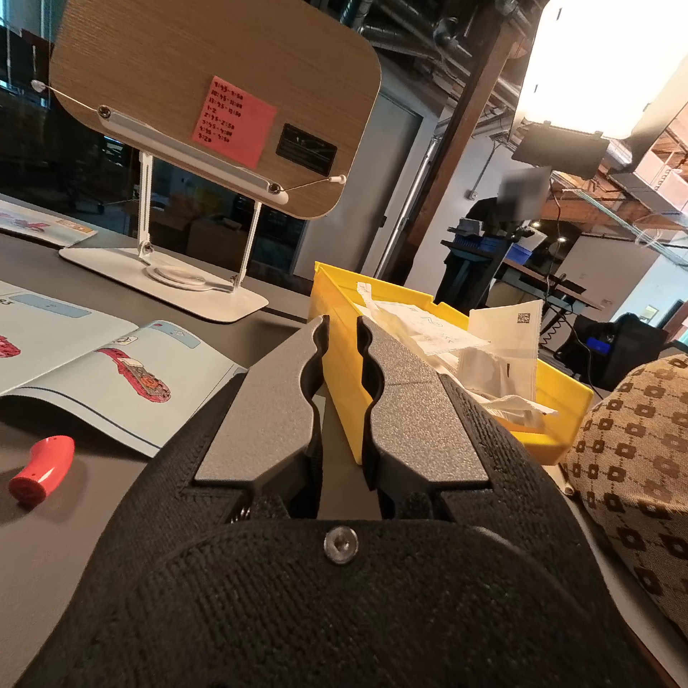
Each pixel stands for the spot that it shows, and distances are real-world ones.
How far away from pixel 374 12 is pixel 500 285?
2.76m

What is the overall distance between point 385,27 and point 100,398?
4.09 m

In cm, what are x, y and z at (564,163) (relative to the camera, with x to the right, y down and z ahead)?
(48.9, -39.9, 63.9)

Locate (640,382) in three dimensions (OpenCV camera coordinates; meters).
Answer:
(0.304, 0.039, 0.296)

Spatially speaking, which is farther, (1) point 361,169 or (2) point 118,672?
(1) point 361,169

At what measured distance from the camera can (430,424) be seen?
3.05 inches

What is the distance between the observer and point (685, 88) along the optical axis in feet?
1.44

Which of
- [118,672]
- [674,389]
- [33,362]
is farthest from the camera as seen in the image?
[674,389]

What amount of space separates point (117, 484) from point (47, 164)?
4.50m

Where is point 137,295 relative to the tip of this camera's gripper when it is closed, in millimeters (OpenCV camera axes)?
(-237, -42, 178)

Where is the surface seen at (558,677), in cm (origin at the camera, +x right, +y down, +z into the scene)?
(2.8, 4.3, 3.7)

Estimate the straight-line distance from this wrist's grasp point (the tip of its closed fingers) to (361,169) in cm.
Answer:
421.4

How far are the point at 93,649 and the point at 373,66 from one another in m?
0.52

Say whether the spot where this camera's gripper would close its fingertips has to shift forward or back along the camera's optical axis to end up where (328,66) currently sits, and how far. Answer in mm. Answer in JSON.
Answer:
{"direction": "forward", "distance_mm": 205}

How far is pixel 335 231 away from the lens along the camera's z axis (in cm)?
397.4

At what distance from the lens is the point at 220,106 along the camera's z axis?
1.135ft

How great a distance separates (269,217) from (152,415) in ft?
14.37

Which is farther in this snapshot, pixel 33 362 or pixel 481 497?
pixel 33 362

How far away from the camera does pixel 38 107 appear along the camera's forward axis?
299.5 centimetres

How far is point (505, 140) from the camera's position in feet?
14.06

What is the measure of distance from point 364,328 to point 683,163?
630.9 cm

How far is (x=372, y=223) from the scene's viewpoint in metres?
4.05

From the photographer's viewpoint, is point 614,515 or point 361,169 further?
point 361,169

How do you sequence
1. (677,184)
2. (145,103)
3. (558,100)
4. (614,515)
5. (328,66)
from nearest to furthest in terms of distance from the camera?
(614,515) < (145,103) < (328,66) < (558,100) < (677,184)

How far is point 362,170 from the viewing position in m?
3.73

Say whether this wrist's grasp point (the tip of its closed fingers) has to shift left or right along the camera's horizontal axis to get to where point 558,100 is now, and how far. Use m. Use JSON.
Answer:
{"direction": "right", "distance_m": 0.432}

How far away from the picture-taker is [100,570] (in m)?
0.05
